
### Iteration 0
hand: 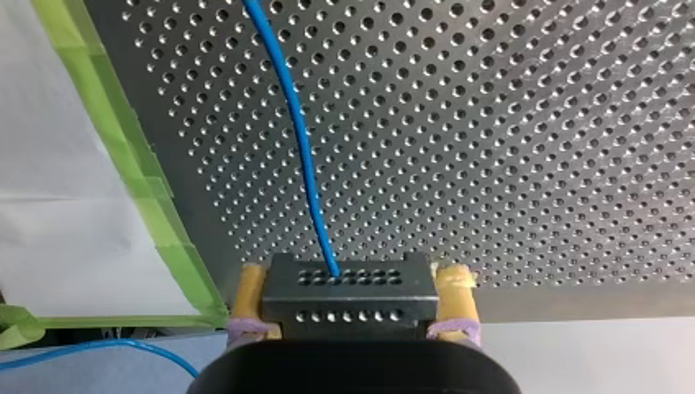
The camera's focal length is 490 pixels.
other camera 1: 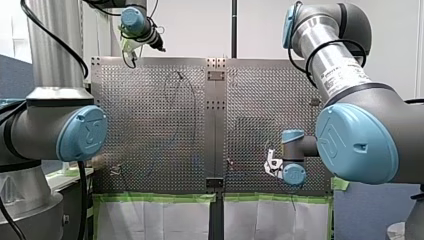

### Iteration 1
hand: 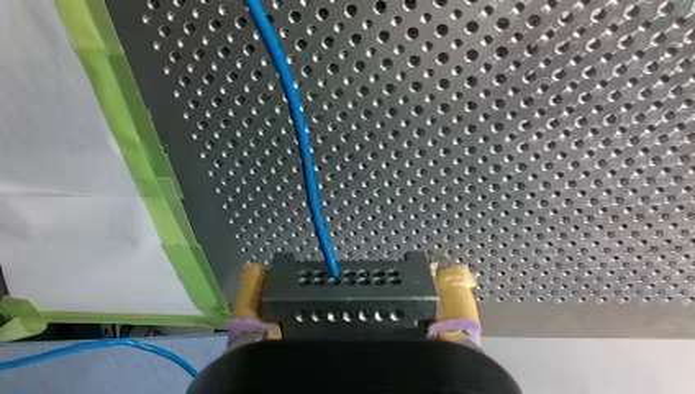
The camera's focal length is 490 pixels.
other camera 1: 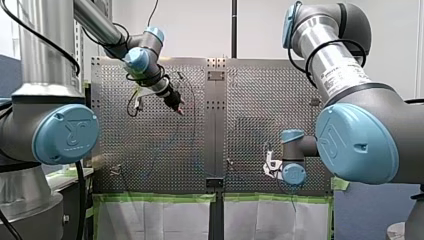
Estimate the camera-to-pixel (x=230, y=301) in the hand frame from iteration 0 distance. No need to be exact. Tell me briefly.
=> About 0.58 m from the camera.
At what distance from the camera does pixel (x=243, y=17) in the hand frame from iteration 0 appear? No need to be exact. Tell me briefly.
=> Approximately 0.35 m.
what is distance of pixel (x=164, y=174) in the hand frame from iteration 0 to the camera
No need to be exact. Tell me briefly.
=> That's 0.46 m.
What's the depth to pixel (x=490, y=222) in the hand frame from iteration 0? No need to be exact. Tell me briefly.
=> I'd say 0.46 m.
